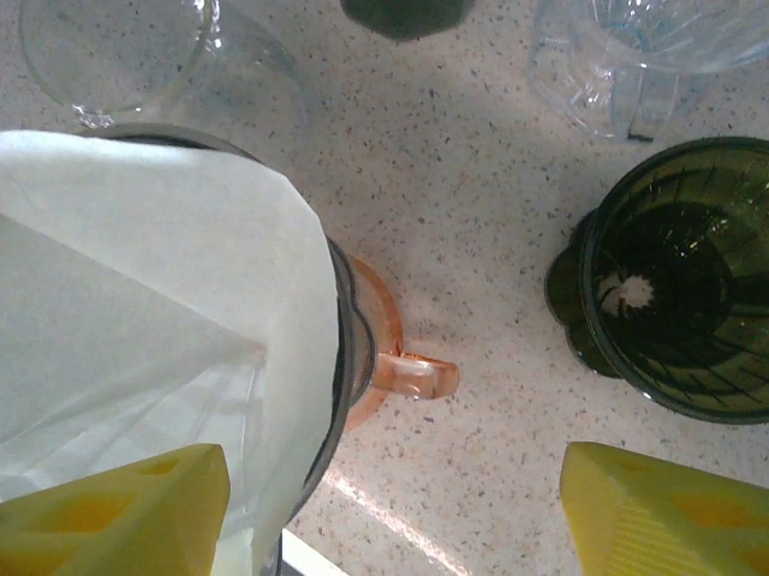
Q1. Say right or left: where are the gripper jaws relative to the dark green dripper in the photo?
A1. Left.

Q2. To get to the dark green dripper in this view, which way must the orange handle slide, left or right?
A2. Right.

